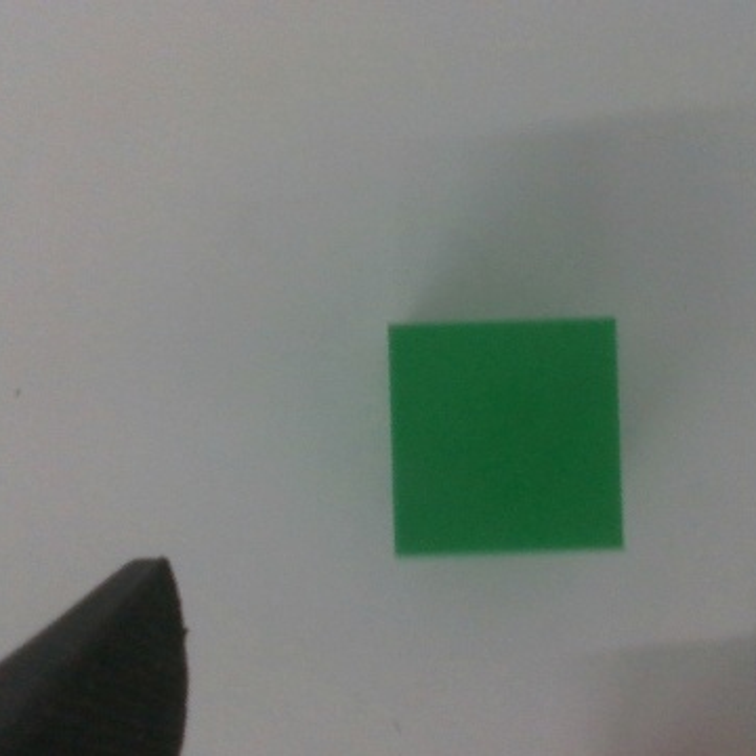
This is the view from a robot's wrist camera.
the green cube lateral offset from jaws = 0.008 meters right
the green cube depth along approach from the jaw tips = 0.089 meters
